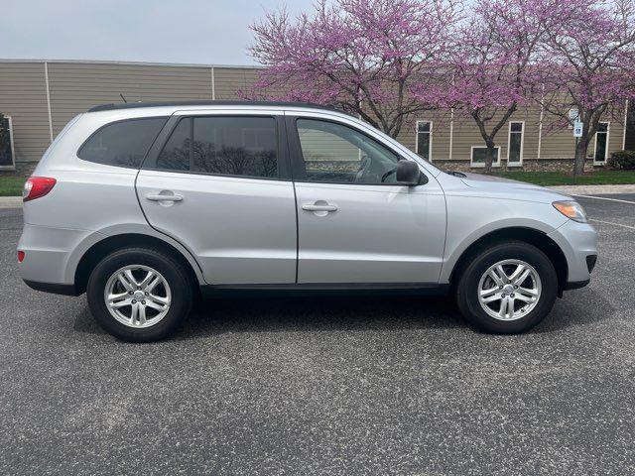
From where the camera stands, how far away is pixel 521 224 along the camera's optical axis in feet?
13.7

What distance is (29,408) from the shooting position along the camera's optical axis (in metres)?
3.15

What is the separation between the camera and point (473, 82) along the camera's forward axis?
18.3 metres

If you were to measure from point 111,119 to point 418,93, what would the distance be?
14.8 meters

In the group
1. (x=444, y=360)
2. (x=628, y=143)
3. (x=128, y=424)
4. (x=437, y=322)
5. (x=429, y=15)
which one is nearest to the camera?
(x=128, y=424)

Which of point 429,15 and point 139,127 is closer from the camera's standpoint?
point 139,127

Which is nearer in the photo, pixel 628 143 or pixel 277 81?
pixel 277 81

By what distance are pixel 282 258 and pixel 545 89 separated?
1859 cm

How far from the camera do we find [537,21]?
1847 centimetres

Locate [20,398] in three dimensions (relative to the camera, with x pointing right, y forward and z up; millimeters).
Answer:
(-1802, 3270, -972)

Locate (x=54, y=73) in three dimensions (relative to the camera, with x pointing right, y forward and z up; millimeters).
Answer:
(-10291, 21062, 6415)

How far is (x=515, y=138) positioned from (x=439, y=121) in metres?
4.11

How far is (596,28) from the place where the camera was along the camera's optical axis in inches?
730

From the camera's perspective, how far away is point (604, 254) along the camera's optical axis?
285 inches

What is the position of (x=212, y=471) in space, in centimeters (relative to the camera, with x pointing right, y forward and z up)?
(-49, 254, -110)

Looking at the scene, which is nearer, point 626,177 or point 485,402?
point 485,402

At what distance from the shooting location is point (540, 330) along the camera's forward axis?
4.40 m

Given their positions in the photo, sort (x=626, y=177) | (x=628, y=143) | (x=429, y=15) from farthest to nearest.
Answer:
(x=628, y=143), (x=626, y=177), (x=429, y=15)

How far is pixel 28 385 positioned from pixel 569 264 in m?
3.98

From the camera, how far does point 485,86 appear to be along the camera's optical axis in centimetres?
1864

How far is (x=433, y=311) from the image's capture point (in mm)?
4848

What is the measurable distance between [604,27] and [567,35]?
4.21 ft

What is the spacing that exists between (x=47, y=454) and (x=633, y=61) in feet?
71.0
